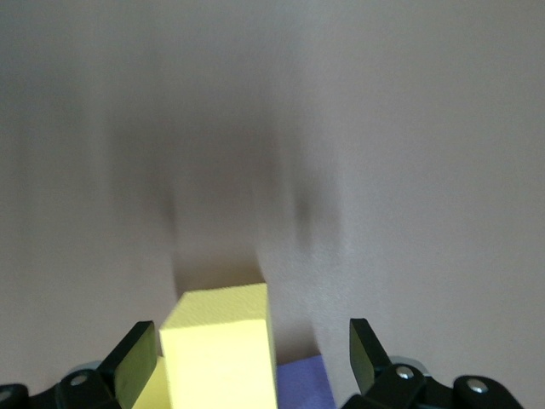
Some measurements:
Question: As the camera sees it, on which side, right or left, is the yellow block at x=220, y=349 free to be touched without a sideways swipe also catching the purple block at x=302, y=383?
Options: left | right
Answer: left

Question: After rotating the frame by 180°, which direction from the yellow block at x=220, y=349, right or left, would you look to find the purple block at x=302, y=383?
Options: left | right
Answer: left

